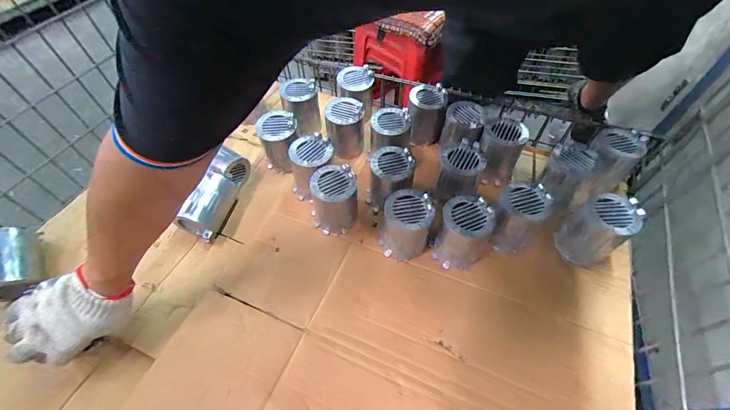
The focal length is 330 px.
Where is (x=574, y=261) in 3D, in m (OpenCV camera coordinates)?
(0.391, 0.105, 0.622)

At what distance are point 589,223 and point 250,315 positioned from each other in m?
0.607

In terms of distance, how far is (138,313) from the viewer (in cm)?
58.8

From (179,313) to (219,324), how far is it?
0.083 meters

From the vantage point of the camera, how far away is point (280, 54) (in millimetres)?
453

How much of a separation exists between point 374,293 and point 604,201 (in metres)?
0.428

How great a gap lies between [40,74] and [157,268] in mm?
409

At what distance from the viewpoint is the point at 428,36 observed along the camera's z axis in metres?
0.849

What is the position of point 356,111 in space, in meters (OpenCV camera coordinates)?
(-0.019, -0.203, 0.719)

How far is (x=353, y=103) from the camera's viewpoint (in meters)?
0.738

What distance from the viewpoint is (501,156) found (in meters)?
0.717

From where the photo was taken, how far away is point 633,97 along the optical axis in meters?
1.022

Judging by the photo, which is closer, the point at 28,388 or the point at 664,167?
the point at 28,388

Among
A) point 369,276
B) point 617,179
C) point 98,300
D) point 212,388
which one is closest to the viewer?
point 98,300

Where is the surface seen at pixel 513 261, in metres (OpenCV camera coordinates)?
(0.287, 0.109, 0.642)

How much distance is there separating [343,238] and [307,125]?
0.315 m

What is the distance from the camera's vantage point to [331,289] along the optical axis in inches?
24.14

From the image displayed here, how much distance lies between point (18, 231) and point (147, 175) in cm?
48.8

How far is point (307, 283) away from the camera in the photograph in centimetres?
62.5

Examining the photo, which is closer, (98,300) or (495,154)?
(98,300)

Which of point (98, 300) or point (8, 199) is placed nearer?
point (98, 300)

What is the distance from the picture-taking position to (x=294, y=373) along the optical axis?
1.699 ft

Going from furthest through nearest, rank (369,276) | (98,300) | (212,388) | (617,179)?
(617,179) > (369,276) > (212,388) > (98,300)
